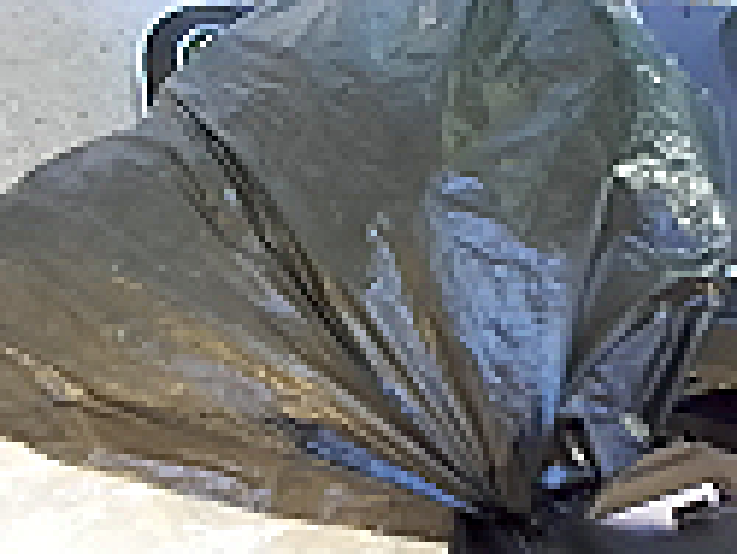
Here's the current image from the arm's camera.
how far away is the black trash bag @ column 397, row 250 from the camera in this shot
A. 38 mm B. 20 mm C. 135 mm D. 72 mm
C.
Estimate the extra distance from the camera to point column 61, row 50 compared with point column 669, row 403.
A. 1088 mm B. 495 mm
B.
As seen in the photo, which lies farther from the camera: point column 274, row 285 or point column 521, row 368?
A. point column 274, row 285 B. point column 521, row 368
A.
